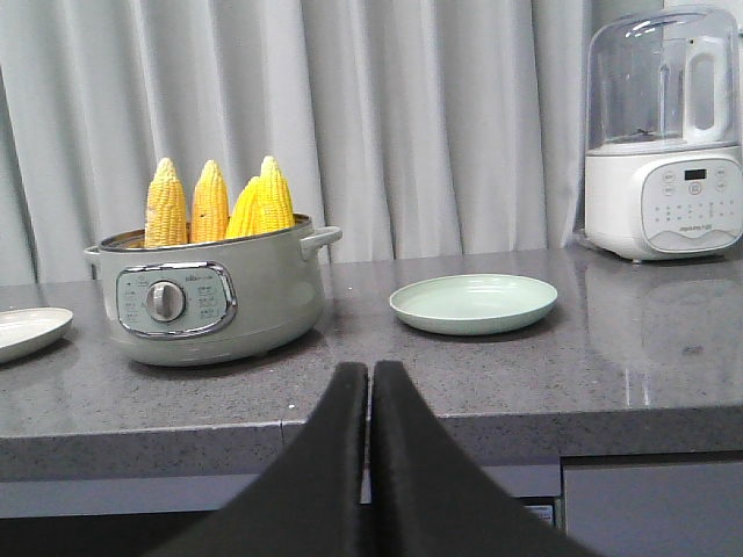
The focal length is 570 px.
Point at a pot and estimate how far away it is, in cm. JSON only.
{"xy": [192, 304], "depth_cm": 55.8}
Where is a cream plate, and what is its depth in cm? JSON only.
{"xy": [460, 304], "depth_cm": 72.7}
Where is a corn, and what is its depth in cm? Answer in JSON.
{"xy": [166, 197], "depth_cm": 69.9}
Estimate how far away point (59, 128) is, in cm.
110.2
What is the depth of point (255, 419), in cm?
48.3
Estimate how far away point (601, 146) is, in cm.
94.3
